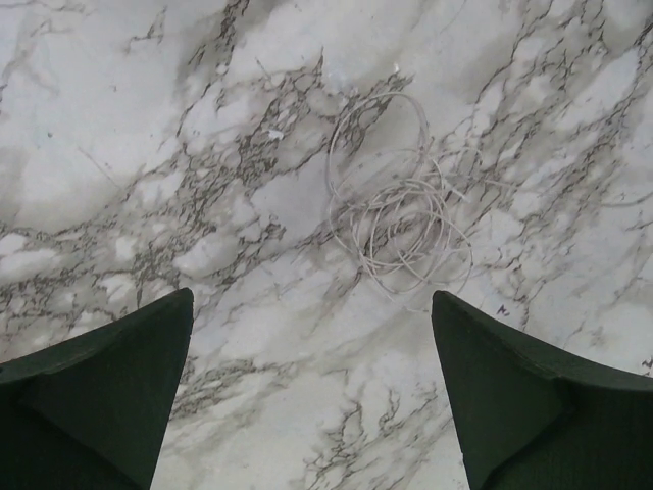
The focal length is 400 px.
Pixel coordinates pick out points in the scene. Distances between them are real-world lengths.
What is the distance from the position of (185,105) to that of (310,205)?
0.306ft

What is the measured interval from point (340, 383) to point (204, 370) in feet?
0.294

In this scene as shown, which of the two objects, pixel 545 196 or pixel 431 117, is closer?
pixel 431 117

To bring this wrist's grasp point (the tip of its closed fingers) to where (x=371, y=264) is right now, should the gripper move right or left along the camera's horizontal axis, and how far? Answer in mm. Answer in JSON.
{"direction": "right", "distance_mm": 34}

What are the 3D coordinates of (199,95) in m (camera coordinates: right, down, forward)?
(-0.076, -0.090, 0.231)

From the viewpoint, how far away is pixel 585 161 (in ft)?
0.908

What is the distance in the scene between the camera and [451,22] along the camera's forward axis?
9.79 inches

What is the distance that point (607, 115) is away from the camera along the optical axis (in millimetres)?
275

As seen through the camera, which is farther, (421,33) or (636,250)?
(636,250)

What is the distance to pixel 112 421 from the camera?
0.094m

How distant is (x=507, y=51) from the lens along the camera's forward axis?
0.843 feet

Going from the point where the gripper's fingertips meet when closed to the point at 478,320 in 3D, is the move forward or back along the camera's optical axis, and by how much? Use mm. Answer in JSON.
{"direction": "back", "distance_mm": 38}

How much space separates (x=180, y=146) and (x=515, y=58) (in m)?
0.220

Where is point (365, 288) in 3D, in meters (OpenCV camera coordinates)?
(0.024, 0.025, 0.264)

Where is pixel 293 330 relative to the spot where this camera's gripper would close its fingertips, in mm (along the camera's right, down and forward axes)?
(-17, 33, 111)

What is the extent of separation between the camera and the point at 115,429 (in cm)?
9.5

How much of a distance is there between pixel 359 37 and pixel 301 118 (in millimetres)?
61

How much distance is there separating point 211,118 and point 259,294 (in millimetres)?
110

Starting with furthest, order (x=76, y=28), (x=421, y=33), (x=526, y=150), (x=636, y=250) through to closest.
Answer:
(x=636, y=250), (x=526, y=150), (x=421, y=33), (x=76, y=28)

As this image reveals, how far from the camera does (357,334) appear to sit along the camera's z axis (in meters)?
0.267

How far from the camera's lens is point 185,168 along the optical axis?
235 millimetres

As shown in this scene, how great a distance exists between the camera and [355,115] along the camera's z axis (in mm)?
247

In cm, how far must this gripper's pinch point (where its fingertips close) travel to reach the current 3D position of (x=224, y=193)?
12.0

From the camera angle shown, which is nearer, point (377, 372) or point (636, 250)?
point (377, 372)

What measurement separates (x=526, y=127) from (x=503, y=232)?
0.236 feet

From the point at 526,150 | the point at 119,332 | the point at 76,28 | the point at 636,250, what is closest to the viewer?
the point at 119,332

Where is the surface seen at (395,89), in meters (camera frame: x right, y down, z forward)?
(0.041, -0.100, 0.249)
